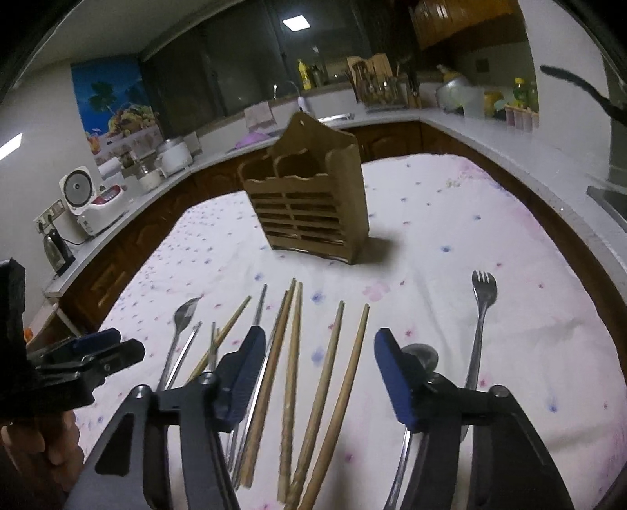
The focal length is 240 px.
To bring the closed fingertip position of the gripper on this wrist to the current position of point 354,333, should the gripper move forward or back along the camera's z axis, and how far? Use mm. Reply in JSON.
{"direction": "forward", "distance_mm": 90}

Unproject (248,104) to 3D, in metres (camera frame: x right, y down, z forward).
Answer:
(-0.590, -1.383, 1.624)

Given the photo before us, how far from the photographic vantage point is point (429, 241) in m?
0.291

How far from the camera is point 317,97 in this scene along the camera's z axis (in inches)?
55.35

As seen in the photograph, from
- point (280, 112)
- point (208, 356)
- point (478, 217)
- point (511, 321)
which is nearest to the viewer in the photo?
point (511, 321)

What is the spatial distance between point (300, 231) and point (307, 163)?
0.089m

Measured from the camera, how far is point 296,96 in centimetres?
141.9

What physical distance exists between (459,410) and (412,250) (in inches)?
9.88

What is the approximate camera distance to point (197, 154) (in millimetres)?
1785

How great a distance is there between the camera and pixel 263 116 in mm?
1533

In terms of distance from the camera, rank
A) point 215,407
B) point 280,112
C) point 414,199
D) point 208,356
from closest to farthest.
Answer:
point 215,407, point 208,356, point 414,199, point 280,112

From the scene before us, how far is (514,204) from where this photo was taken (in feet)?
0.981

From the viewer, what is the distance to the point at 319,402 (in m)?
0.175

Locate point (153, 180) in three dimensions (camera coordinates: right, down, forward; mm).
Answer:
(-1101, -591, 1260)

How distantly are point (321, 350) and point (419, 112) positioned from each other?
1.424 m

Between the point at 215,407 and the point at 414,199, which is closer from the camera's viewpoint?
the point at 215,407

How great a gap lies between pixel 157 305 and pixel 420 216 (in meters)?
0.443

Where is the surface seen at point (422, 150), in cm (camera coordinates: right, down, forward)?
(55.7, -63.6, 109.2)

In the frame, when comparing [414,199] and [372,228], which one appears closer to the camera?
[372,228]

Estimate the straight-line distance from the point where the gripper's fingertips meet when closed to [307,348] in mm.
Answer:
99

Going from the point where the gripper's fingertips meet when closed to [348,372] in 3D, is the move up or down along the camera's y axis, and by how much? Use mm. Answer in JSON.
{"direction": "down", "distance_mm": 51}

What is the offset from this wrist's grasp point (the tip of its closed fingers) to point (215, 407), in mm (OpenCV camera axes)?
(-35, 10, -64)

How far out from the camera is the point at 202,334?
0.861 feet

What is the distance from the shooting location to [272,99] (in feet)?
4.788

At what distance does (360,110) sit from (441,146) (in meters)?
0.924

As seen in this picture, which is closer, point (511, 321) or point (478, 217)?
point (511, 321)

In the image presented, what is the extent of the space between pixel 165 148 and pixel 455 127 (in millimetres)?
1834
